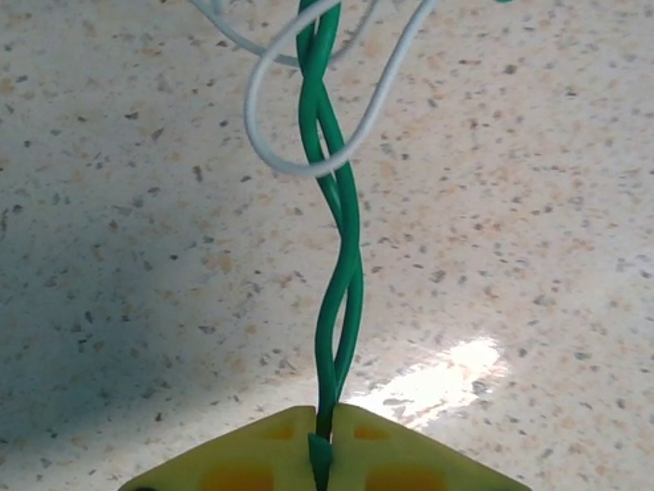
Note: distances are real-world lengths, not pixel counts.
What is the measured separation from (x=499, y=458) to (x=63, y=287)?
0.14 meters

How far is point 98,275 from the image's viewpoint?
0.13 meters

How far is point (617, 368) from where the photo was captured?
17.9 cm

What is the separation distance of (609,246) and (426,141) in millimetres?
77

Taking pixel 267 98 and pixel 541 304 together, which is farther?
pixel 541 304

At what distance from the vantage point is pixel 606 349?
177 millimetres

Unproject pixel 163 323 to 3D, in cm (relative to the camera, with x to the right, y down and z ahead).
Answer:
(-4.3, 2.0, 13.4)

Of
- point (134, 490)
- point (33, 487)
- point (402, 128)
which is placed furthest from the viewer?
point (402, 128)

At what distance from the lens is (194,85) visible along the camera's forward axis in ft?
0.45

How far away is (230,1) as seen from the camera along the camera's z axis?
0.456ft

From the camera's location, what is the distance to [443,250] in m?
0.16

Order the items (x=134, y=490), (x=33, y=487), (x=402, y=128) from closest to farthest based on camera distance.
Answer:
(x=134, y=490) < (x=33, y=487) < (x=402, y=128)

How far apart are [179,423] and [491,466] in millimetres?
98

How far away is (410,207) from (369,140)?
0.077ft

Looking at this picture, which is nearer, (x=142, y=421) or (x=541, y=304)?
(x=142, y=421)

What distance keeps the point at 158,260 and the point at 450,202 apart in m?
0.09

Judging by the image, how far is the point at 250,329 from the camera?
0.462 feet

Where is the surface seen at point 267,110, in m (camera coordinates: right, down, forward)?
(-0.016, -0.037, 0.142)

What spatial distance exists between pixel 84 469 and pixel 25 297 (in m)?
0.05

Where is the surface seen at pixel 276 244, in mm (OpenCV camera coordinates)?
(-14, 0, 143)

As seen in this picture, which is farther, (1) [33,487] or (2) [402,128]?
(2) [402,128]

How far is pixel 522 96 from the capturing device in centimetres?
16.7

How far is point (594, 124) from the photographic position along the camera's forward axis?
0.17m
